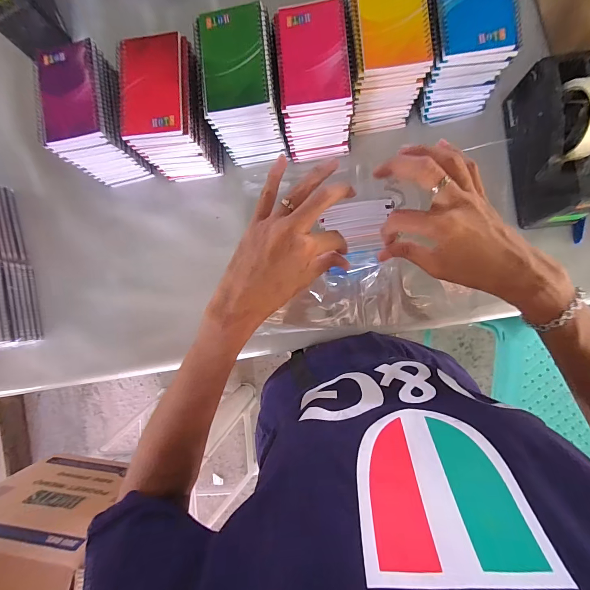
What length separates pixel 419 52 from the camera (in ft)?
1.258

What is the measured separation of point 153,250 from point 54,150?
0.180 m

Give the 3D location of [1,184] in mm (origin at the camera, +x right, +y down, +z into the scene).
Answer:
(-486, -182, 536)

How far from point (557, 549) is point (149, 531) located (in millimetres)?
287

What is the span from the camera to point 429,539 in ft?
0.594

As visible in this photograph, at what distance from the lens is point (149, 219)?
53.7 centimetres

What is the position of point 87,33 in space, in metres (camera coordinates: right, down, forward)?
(-0.351, -0.441, 0.547)

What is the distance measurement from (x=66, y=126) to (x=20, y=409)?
131.8 centimetres

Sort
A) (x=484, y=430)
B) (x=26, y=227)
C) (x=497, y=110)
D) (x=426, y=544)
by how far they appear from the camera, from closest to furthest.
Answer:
(x=426, y=544) → (x=484, y=430) → (x=497, y=110) → (x=26, y=227)

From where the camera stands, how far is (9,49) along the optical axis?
1.750 feet

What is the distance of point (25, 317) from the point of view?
0.521 metres

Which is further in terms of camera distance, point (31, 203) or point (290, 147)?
point (31, 203)

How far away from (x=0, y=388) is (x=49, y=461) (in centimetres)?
27.3

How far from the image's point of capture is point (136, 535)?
265mm

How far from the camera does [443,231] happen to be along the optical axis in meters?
0.264

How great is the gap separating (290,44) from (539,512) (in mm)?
504

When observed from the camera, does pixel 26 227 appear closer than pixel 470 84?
No

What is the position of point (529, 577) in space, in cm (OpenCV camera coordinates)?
(11.3, 13.7, 15.7)

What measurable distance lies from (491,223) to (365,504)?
23.0cm

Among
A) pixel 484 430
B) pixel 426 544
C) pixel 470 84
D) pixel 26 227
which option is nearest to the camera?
pixel 426 544

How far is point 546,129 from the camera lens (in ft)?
1.359

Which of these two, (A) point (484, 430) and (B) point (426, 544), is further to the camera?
(A) point (484, 430)

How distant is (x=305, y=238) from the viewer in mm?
267
